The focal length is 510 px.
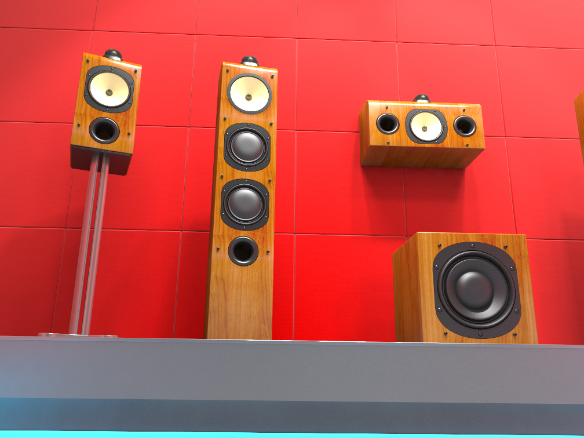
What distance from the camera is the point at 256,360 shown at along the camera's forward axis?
136 cm

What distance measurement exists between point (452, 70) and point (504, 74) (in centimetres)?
26

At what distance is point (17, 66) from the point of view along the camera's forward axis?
2439mm

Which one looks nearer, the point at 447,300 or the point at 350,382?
the point at 350,382

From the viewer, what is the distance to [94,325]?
2.13m

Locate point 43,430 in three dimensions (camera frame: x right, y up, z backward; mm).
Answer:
(-714, -606, -1473)

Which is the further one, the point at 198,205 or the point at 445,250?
the point at 198,205

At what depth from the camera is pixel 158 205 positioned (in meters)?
2.28

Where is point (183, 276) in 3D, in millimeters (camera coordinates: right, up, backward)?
(-463, -245, -2203)

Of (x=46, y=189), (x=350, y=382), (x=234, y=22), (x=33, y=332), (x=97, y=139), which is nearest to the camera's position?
(x=350, y=382)

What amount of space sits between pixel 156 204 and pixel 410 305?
1.20m

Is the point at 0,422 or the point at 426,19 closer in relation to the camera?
the point at 0,422

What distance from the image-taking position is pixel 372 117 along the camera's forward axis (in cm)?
219

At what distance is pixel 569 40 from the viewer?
8.58 feet

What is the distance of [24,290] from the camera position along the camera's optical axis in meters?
2.15

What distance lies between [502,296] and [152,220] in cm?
145

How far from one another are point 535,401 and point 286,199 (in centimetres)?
130

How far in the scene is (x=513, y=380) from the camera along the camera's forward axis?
1.37m

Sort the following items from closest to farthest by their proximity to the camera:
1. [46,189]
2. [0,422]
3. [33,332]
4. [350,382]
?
[350,382], [0,422], [33,332], [46,189]

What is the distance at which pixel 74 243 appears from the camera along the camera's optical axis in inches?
87.3

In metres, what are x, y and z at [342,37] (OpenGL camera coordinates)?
(0.25, 0.90, -2.56)

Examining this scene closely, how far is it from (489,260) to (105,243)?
1.55m

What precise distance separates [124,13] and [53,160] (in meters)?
0.83
